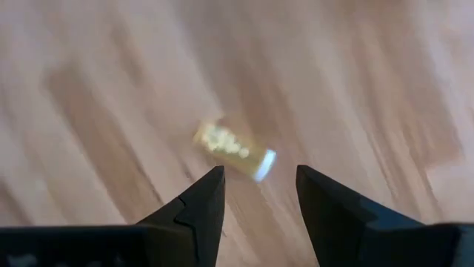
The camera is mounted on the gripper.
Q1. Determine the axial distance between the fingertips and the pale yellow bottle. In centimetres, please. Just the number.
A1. 9.4

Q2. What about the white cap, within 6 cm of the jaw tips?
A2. no

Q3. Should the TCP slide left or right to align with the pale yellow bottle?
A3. left

